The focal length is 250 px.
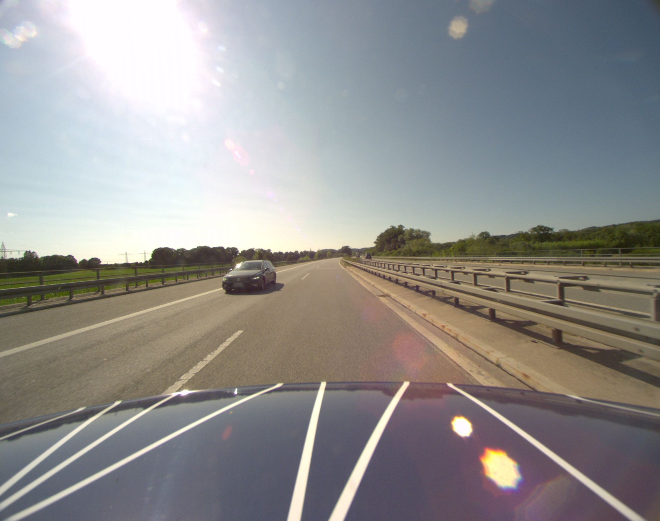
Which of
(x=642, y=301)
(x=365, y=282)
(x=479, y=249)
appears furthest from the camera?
(x=479, y=249)

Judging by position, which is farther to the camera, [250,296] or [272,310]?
[250,296]

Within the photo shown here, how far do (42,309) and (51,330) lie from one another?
371 centimetres

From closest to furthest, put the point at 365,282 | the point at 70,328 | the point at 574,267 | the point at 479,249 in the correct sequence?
the point at 70,328 < the point at 365,282 < the point at 574,267 < the point at 479,249

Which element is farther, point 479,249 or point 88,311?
point 479,249

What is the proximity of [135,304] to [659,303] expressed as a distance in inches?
511

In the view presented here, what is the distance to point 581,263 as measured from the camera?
18.4m

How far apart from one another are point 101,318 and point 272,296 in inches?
216

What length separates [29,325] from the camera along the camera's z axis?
6.36 metres

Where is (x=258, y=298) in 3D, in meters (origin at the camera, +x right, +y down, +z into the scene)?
(-3.03, 1.58, 10.25)

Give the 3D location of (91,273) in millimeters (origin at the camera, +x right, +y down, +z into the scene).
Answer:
(-11195, 589, 11207)

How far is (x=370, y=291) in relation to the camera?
11.3 metres

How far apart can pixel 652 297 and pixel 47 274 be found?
1655cm

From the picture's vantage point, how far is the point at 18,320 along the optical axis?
22.7 ft

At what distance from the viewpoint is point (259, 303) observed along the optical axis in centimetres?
901

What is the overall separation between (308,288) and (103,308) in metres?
8.17

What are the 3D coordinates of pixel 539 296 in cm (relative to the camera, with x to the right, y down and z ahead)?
(609, 105, 731)

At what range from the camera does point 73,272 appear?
1038 cm

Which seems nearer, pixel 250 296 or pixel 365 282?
pixel 250 296

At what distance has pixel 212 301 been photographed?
9.57 m

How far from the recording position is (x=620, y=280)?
10.8 m

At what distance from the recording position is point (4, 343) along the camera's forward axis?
499 centimetres

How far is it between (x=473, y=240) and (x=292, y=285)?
4355 cm
